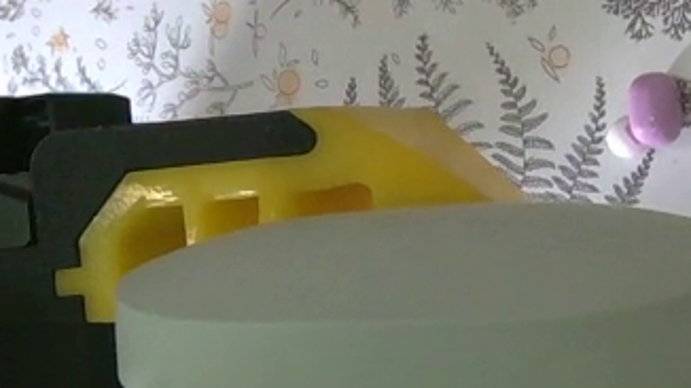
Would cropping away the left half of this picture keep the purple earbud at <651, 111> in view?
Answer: yes
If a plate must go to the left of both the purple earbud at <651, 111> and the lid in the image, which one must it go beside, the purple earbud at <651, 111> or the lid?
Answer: the lid
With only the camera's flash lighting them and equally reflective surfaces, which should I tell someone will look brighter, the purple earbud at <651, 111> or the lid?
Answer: the lid
